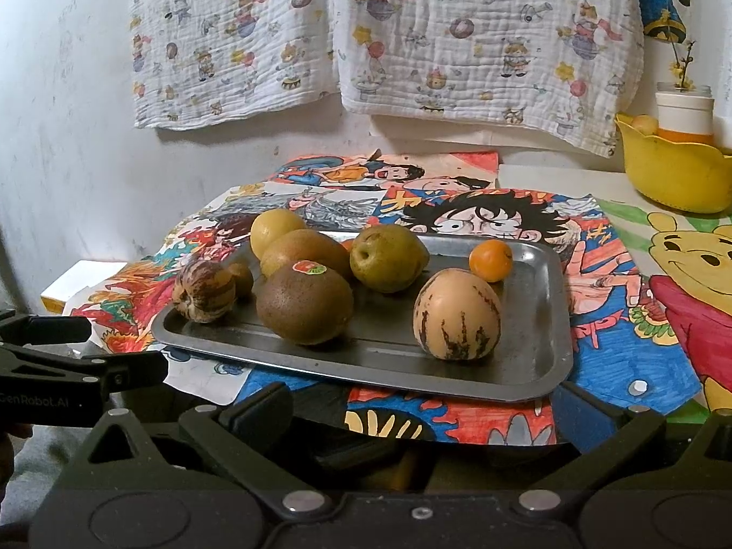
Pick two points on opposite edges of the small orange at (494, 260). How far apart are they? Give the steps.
Actual size ≈ 3.5 cm
Edge pixels: (473, 248), (511, 271)
Apparent size = √((511 - 473)² + (271 - 248)²) = 44 px
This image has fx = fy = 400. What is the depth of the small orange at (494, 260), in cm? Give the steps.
Distance from the camera = focal length × actual size / apparent size = 400 × 3.5 / 44 = 31.8 cm
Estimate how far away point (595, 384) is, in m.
0.198
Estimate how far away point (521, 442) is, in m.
0.182
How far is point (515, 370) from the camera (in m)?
0.232
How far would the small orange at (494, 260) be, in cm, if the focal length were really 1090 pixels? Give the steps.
Distance from the camera = focal length × actual size / apparent size = 1090 × 3.5 / 44 = 86.7 cm
